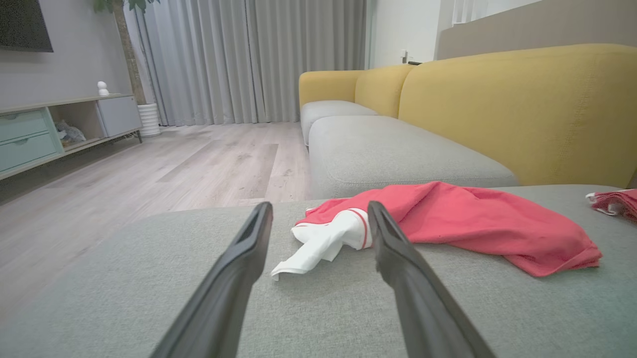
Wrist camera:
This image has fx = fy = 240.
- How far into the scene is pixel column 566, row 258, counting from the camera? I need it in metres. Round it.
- Around 0.25m
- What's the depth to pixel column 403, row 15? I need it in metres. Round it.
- Around 2.09m
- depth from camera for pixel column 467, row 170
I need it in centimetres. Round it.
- Around 67cm
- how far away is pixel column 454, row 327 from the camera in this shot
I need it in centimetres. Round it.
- Around 6cm
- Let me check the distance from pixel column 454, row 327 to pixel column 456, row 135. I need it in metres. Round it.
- Around 1.14m
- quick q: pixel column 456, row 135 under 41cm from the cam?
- No
